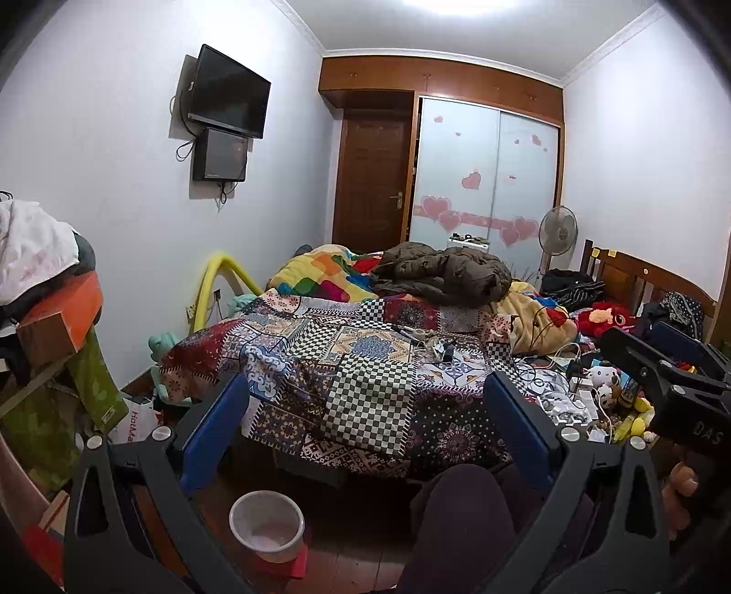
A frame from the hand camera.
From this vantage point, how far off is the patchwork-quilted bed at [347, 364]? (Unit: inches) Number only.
27.8
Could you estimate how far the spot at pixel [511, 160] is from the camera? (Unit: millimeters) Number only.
2234
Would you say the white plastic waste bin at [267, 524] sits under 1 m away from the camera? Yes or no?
yes
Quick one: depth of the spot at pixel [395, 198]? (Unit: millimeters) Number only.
3145
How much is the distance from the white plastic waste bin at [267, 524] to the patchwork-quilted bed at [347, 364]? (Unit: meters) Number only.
0.558
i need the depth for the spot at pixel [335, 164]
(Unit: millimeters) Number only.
3145
